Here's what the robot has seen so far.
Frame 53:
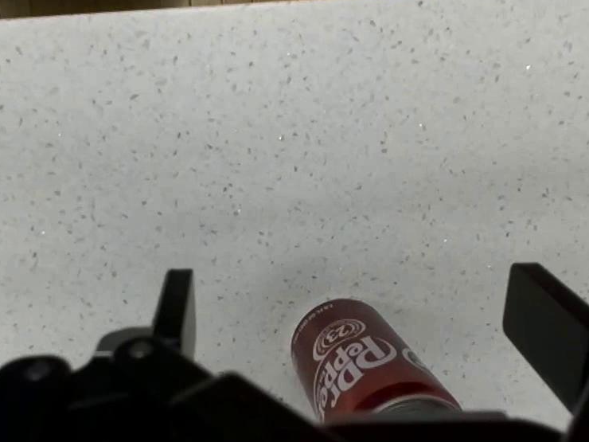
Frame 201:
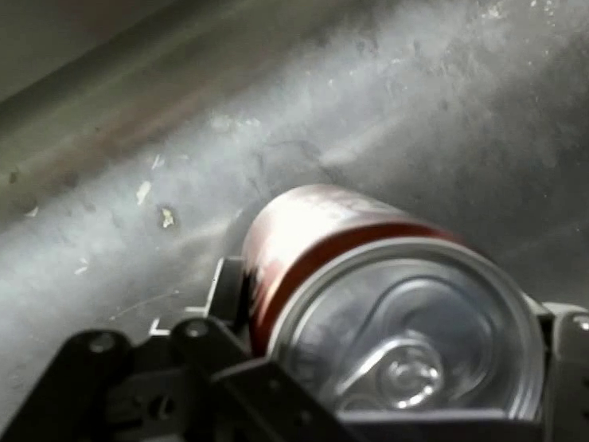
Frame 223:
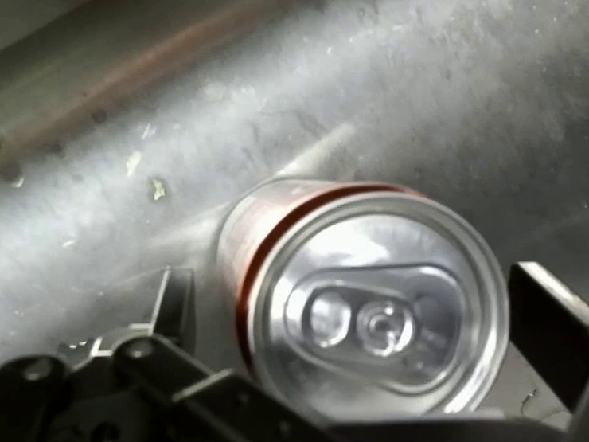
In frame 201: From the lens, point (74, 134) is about 20.6 cm away.
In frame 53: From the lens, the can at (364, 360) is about 26.5 cm away.
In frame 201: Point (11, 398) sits 20.6 cm from the camera.
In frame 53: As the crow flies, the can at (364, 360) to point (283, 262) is 7.6 cm.
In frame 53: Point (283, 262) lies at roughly 31.8 cm from the camera.
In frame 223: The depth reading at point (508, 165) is 22.7 cm.
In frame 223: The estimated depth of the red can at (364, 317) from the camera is 13.1 cm.
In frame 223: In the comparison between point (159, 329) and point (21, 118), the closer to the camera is point (159, 329).
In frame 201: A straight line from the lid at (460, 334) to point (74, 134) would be 14.8 cm long.
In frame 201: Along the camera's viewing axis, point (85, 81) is 20.3 cm out.
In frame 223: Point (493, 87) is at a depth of 22.4 cm.
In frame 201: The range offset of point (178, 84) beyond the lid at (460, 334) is 8.0 cm.
